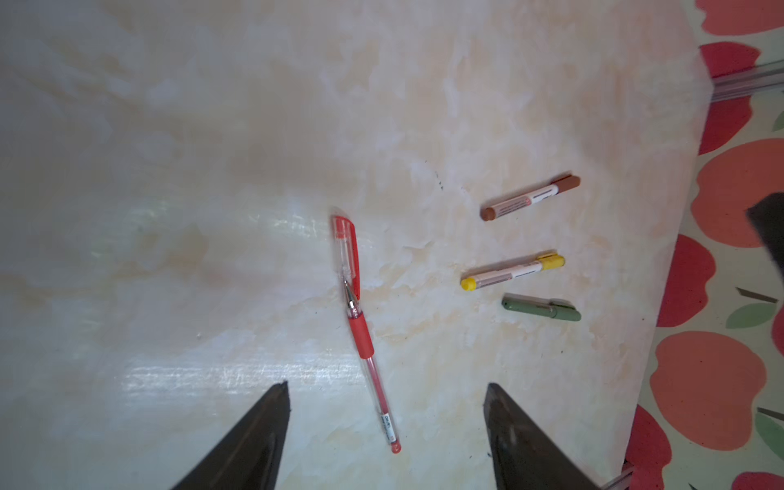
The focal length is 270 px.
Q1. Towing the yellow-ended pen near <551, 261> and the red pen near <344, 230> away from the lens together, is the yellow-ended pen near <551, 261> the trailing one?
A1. No

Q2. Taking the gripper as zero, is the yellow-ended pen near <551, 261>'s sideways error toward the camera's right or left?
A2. Right

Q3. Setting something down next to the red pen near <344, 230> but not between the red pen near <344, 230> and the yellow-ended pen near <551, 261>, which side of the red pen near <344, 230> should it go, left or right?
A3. Left

